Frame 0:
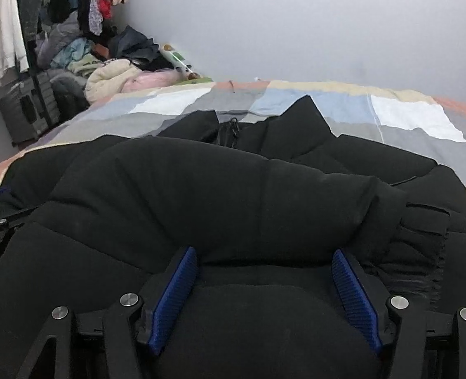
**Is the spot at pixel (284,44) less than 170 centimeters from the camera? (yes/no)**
Yes.

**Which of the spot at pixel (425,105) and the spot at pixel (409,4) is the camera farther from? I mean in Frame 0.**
The spot at pixel (409,4).

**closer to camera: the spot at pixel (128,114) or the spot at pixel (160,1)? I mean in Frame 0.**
The spot at pixel (128,114).

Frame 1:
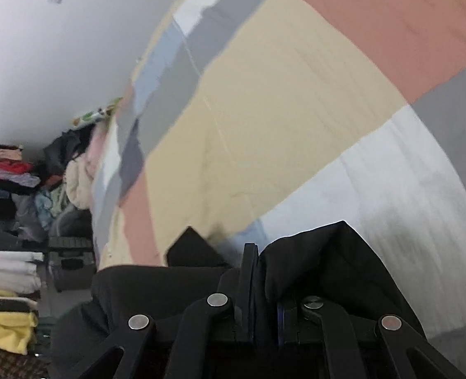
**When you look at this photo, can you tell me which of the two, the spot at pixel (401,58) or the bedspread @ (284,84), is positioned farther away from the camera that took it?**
The bedspread @ (284,84).

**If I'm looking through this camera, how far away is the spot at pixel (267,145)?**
About 25.4 centimeters.

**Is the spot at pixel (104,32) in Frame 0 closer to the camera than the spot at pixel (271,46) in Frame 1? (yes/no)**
No.

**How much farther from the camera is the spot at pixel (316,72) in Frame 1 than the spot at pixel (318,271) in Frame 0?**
11.0 centimeters.

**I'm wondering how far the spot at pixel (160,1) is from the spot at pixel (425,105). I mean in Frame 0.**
About 183.3 centimeters.

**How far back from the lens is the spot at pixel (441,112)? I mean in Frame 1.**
About 12.6 centimeters.

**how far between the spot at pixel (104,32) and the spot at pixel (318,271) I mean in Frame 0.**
About 200.5 centimeters.

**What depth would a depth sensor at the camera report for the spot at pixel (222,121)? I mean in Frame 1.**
About 32.0 centimeters.

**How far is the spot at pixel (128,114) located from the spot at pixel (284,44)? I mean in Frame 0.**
About 116.6 centimeters.

